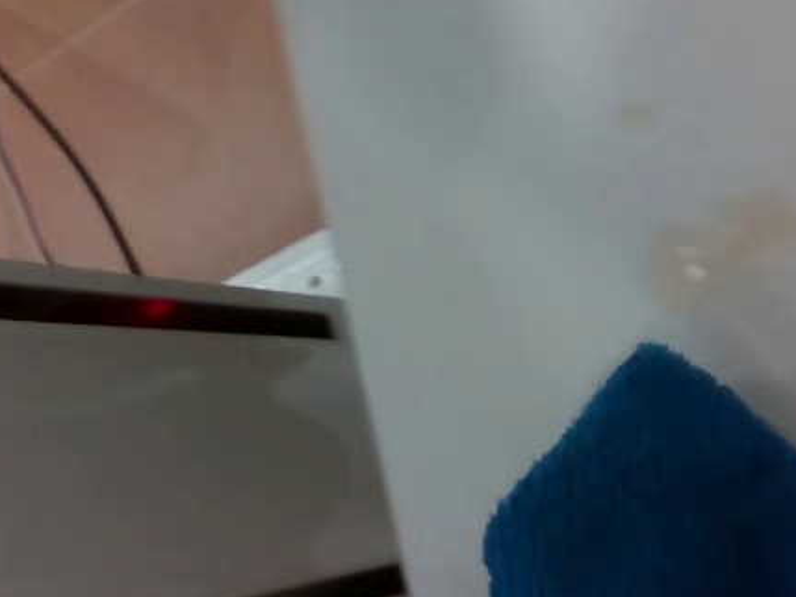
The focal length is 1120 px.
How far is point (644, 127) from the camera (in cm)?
22.8
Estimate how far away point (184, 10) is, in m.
1.463
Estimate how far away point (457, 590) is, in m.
0.246
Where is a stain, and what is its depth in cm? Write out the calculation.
Pixel: (757, 225)
Endpoints: (654, 279), (793, 204)
Size in pixels = √((793 - 654)² + (279 - 204)²) = 158 px
Actual size ≈ 2.9 cm
Depth = focal length · actual size / size in pixels = 1120 · 2.9 / 158 = 20.6 cm
